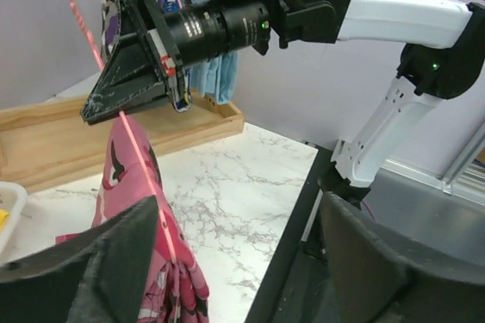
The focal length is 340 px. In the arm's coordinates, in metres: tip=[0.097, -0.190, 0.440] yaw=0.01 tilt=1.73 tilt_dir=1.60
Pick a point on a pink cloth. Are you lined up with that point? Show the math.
Pink cloth: pixel (173, 308)
Spot straight below the gripper: below the image
Offset right in the image ≈ -0.041 m
Offset up in the image ≈ 0.065 m
Image right, in the arm's axes = (cos(yaw), sin(yaw)) = (cos(0.01), sin(0.01)) = (1.000, 0.010)
Image up, in the arm's axes = (-sin(yaw), cos(yaw)) = (-0.010, 1.000)
Move = offset right × image right + offset up × image up = -0.041 × (1.000, 0.010) + 0.065 × (-0.010, 1.000) = (-0.042, 0.065) m
Target = tip + move = (0.097, -0.190) + (-0.042, 0.065) = (0.055, -0.125) m
Distance to move = √((-0.042)² + 0.065²) = 0.077 m
Lined up (within 0.02 m)? 0.077 ≥ 0.02, so no
